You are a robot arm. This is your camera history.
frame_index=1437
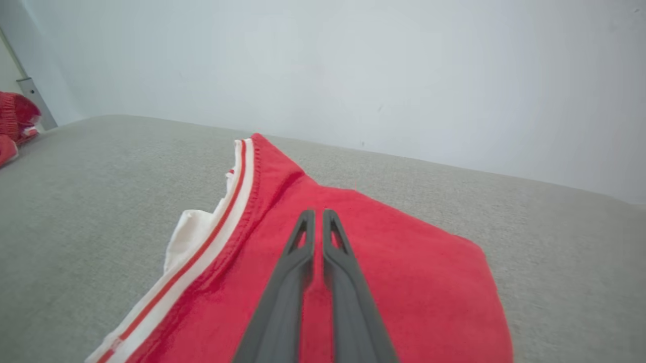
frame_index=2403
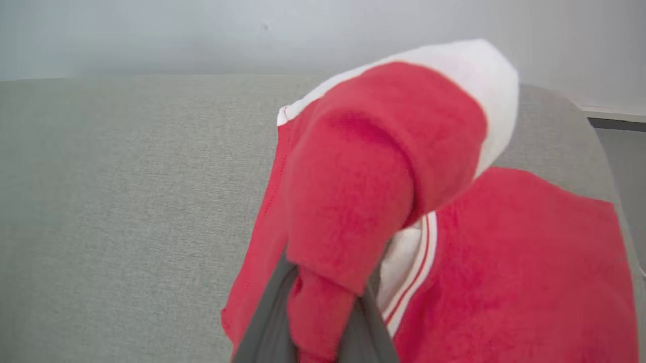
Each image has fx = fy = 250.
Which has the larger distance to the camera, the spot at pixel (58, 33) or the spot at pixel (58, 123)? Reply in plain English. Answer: Out of the spot at pixel (58, 33) and the spot at pixel (58, 123), the one further from the camera is the spot at pixel (58, 33).
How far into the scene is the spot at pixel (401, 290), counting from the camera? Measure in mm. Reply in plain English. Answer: The spot at pixel (401, 290) sits 165 mm from the camera.
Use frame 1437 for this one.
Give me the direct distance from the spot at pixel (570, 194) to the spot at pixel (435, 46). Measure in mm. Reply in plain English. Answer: The direct distance between the spot at pixel (570, 194) and the spot at pixel (435, 46) works out to 353 mm.
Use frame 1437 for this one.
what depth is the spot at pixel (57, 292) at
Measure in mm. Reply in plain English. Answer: The estimated depth of the spot at pixel (57, 292) from the camera is 183 mm.
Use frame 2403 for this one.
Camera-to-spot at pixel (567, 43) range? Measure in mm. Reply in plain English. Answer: From where the picture was taken, the spot at pixel (567, 43) is about 395 mm away.
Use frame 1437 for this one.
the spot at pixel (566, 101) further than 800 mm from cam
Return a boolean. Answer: false
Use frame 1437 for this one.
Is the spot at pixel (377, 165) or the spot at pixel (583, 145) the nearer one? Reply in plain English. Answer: Of the spot at pixel (377, 165) and the spot at pixel (583, 145), the camera is closer to the spot at pixel (377, 165).
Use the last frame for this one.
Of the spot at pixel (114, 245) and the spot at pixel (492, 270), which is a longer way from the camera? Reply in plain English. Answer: Of the spot at pixel (114, 245) and the spot at pixel (492, 270), the more remote from the camera is the spot at pixel (114, 245).
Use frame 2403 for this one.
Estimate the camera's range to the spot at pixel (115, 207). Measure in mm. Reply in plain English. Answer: The spot at pixel (115, 207) has a depth from the camera of 242 mm.
